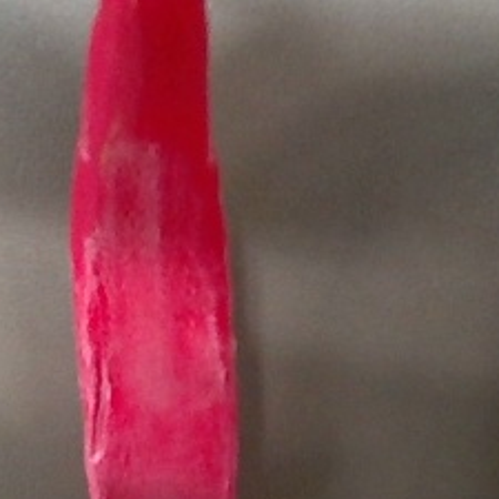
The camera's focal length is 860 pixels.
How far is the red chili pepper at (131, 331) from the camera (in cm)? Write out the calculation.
Physical size ≈ 2.2 cm
Edge pixels: (78, 334), (231, 326)
Size in pixels = √((231 − 78)² + (334 − 326)²) = 153 px
Distance = focal length × physical size ÷ size in pixels = 860 × 2.2 ÷ 153 = 12.4 cm
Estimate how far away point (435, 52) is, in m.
0.128
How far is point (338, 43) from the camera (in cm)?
12.9
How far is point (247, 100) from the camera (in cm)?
13.3
